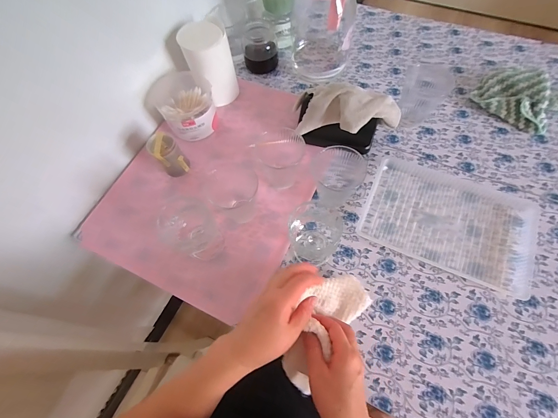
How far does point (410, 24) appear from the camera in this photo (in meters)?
0.65

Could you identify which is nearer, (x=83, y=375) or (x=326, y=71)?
(x=83, y=375)

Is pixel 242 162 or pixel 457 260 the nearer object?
pixel 457 260

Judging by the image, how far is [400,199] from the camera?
1.513ft

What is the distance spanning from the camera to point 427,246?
425 millimetres

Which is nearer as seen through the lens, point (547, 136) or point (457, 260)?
point (457, 260)

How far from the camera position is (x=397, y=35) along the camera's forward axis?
641 millimetres

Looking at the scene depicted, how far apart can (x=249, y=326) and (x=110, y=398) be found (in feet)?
1.00

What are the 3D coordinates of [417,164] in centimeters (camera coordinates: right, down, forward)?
(24.8, -8.0, 48.9)

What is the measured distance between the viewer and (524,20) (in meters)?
1.46

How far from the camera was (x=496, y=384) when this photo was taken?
13.78 inches

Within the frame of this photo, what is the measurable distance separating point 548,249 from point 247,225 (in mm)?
464

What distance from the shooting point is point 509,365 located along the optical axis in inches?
14.11

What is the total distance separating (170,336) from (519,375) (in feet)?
2.93

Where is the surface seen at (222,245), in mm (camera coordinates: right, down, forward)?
(-90, 58, 436)

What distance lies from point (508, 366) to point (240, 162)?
1.644 feet

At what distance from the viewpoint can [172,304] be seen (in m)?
0.87

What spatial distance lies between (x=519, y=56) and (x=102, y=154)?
875 mm

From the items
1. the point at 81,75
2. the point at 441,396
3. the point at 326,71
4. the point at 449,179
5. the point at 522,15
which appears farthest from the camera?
the point at 522,15

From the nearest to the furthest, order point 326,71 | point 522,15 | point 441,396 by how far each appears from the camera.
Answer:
point 441,396 < point 326,71 < point 522,15

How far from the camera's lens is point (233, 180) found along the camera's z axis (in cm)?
49.7

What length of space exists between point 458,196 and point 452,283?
0.15 m

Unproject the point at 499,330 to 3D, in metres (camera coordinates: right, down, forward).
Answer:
(0.302, 0.167, 0.374)
